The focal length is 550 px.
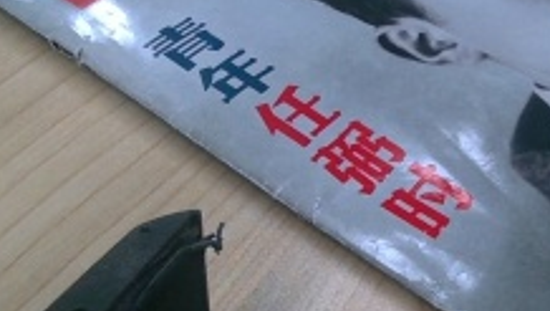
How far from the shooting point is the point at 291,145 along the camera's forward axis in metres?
0.142

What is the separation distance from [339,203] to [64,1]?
0.348 ft

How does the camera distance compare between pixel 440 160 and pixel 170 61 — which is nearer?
pixel 440 160

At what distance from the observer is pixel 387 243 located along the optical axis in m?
0.124

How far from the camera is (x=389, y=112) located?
147 millimetres

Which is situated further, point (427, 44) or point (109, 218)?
point (427, 44)

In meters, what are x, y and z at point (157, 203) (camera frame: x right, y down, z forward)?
(-0.028, 0.012, 0.138)

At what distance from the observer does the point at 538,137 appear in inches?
5.44

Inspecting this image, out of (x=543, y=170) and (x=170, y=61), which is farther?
(x=170, y=61)

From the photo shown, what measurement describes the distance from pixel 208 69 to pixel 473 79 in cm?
7.4

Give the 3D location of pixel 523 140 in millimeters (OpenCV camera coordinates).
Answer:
(66, -4, 138)

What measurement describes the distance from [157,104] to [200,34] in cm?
2.8

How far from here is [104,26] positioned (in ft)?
0.558

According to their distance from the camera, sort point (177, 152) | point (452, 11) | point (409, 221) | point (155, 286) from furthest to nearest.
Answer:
point (452, 11) > point (177, 152) > point (409, 221) > point (155, 286)

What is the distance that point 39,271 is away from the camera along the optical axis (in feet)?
0.426

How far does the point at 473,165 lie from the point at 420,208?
2.0 cm

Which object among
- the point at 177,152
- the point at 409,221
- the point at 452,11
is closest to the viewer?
the point at 409,221

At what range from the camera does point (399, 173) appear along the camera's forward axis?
135mm

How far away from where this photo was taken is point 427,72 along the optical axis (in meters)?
0.155

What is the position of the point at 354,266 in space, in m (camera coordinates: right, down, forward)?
(0.019, 0.026, 0.125)

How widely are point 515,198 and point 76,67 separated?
0.417 feet

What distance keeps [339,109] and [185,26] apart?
0.054 meters

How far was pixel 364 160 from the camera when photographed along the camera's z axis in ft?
0.453
